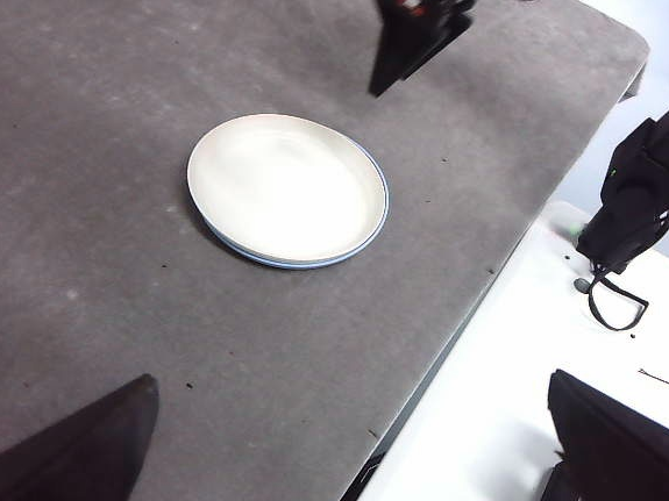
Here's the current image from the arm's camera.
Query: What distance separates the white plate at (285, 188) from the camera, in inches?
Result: 22.4 in.
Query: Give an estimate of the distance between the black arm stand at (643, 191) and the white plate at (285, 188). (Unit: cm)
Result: 35.3 cm.
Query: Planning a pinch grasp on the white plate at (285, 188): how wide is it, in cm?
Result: 21.0 cm.
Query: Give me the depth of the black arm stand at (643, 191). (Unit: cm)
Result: 50.0 cm.
